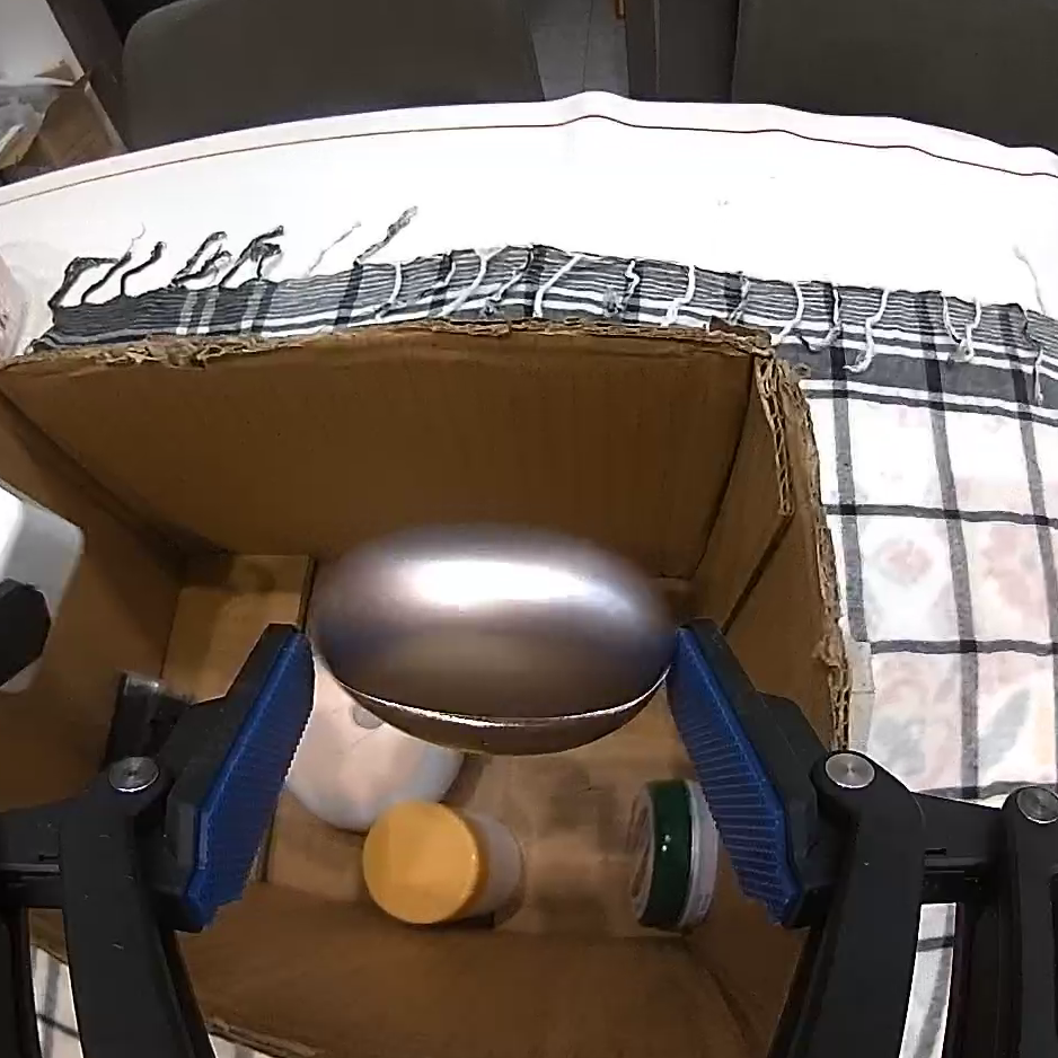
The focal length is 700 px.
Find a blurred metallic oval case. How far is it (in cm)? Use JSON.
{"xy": [490, 638], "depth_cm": 10.3}
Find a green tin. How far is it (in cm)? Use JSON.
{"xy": [676, 853], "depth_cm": 16.8}
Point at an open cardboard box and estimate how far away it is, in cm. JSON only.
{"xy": [366, 402], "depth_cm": 17.4}
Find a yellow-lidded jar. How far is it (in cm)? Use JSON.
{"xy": [439, 864], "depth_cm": 18.2}
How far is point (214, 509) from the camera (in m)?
0.248
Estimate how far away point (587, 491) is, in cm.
20.3
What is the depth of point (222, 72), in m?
0.492
